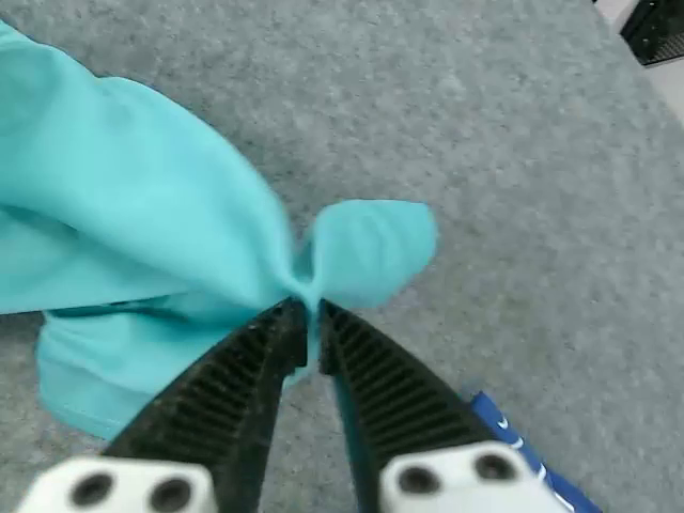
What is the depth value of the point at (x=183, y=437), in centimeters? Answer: About 8.6cm.
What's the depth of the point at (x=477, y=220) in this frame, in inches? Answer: The camera is 12.2in from the point at (x=477, y=220).
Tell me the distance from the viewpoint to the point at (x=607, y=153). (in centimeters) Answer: It's 33.6cm away.
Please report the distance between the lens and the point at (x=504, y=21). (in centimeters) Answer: The depth is 29.8cm.
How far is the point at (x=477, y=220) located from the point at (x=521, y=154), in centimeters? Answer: About 5.2cm, straight-line.
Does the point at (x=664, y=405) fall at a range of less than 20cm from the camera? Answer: No
